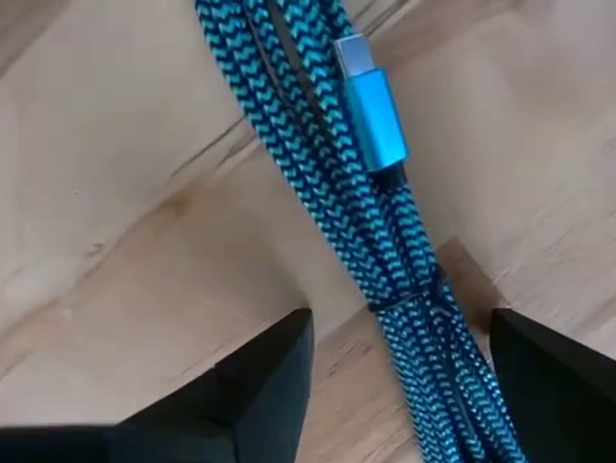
The distance between the lens and the blue metal plug is 0.08 m.
